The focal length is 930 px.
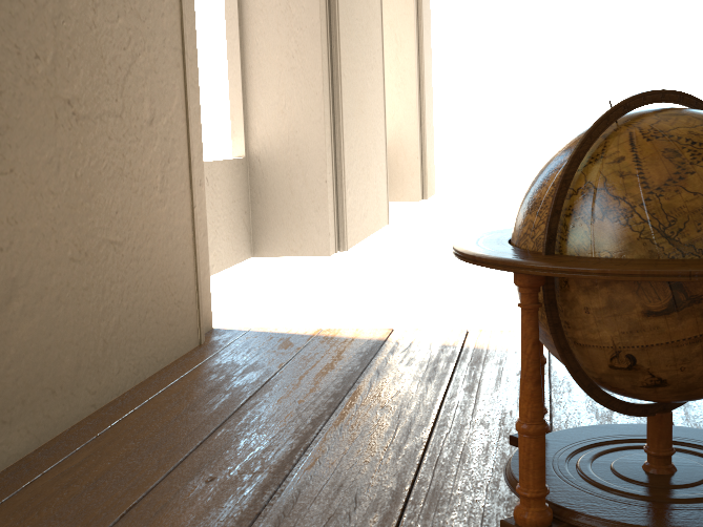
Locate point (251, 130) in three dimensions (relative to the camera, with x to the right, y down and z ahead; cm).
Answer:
(-112, -149, 1037)

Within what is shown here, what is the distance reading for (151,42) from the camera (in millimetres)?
5426

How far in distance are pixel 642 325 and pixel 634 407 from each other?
1.50ft

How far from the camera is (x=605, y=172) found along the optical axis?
8.65 ft

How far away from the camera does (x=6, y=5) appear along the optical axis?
3.93 meters

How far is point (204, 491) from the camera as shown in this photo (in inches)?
141

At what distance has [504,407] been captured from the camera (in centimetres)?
457

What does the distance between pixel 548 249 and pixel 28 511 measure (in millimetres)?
2152

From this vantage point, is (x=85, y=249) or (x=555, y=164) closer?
(x=555, y=164)

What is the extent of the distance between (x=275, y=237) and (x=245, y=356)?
188 inches

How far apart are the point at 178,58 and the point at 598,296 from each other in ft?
12.9

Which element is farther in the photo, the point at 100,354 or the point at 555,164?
the point at 100,354

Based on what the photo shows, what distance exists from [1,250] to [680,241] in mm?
2728

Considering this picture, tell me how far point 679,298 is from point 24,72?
2.94 m

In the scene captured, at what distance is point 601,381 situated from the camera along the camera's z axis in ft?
9.25

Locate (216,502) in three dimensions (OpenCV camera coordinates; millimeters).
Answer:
(-504, 893, 3483)

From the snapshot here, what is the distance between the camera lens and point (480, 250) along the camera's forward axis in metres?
2.82

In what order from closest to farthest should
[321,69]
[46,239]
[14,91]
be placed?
[14,91] → [46,239] → [321,69]

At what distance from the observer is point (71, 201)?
14.7 ft

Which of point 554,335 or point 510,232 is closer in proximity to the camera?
point 554,335

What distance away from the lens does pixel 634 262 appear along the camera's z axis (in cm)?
245

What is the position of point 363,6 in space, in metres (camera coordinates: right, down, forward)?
(0.15, -3.32, 11.99)

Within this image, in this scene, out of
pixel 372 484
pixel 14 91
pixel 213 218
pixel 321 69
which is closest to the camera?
pixel 372 484
